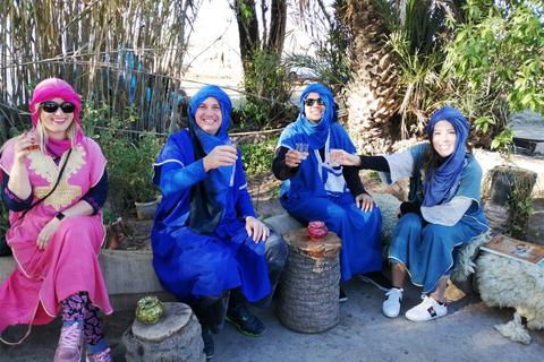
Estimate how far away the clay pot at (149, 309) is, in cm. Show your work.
Edges: (135, 310), (163, 310)
True span ≈ 14.2 cm
Span in pixels = 163 - 135 = 28 px
Focal length ≈ 440 px
Depth = focal length · true span / span in pixels = 440 · 14.2 / 28 = 223.1 cm
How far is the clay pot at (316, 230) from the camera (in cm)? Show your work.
Edges: (306, 230), (328, 230)
True span ≈ 14.0 cm
Span in pixels = 328 - 306 = 22 px
Depth = focal length · true span / span in pixels = 440 · 14.0 / 22 = 280.0 cm
